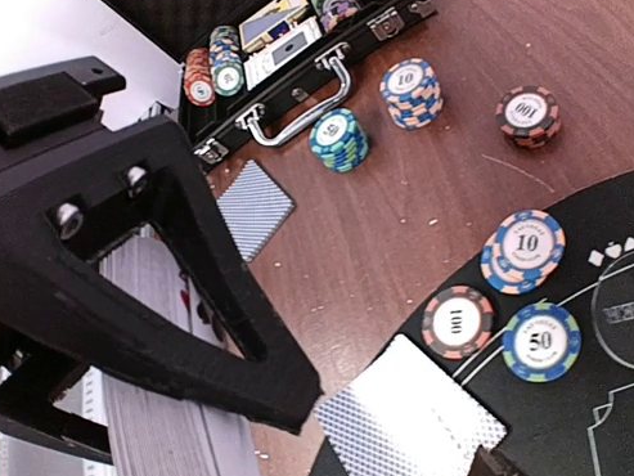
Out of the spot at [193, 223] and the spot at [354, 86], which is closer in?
the spot at [193, 223]
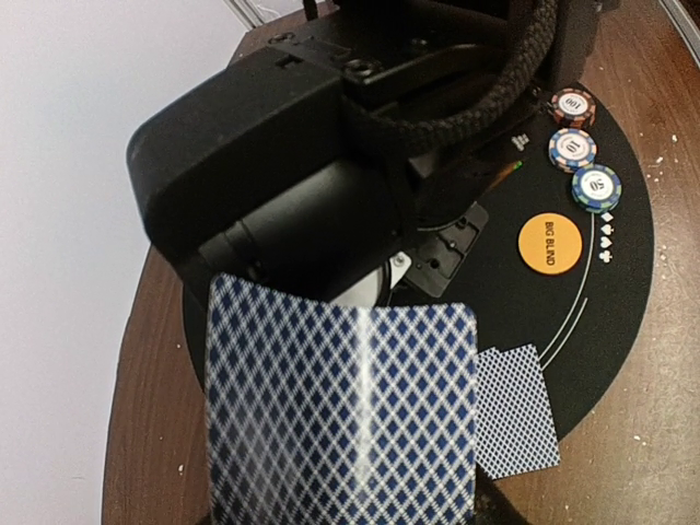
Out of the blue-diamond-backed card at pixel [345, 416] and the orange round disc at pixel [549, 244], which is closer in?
the blue-diamond-backed card
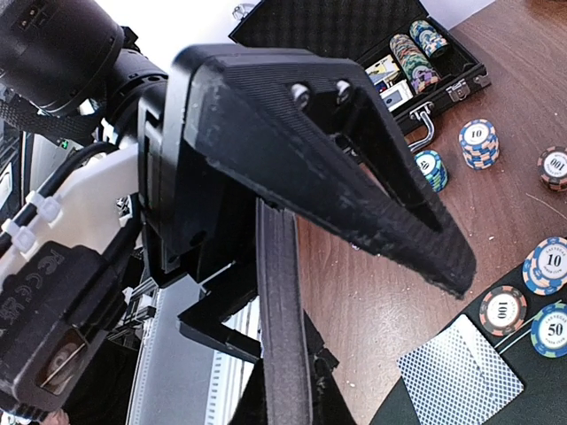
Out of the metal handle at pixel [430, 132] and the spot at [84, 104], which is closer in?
the spot at [84, 104]
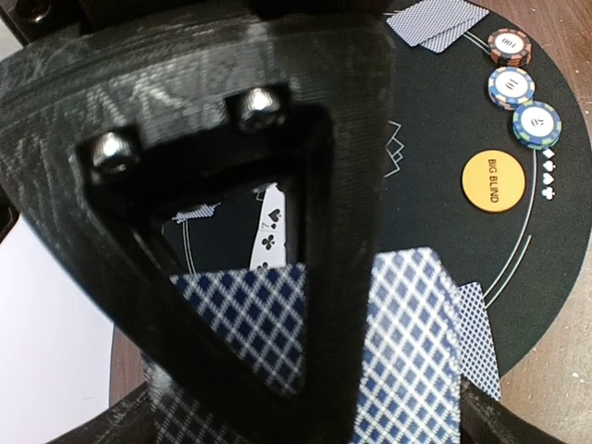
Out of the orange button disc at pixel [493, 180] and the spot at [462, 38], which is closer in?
the orange button disc at pixel [493, 180]
